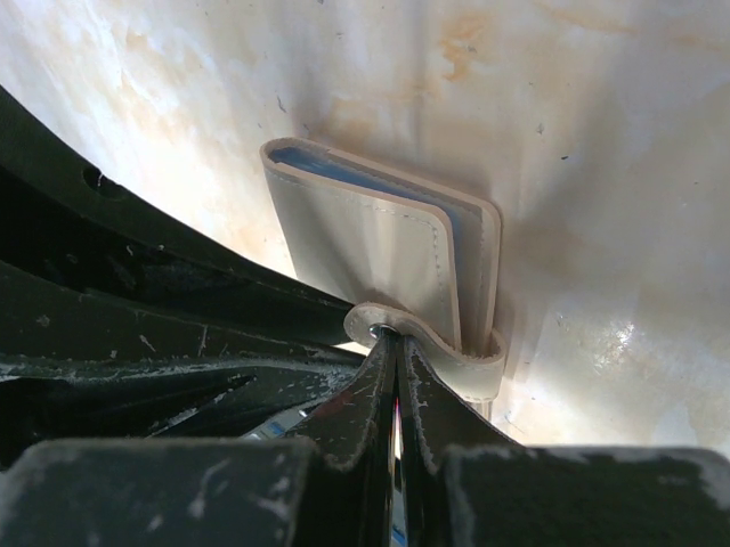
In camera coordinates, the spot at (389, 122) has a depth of 12.6 centimetres.
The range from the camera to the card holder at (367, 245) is 13.5 centimetres.
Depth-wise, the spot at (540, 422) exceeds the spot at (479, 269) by 2.3 centimetres.
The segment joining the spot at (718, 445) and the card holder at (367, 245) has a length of 9.8 centimetres.
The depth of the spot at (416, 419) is 8.4 centimetres.
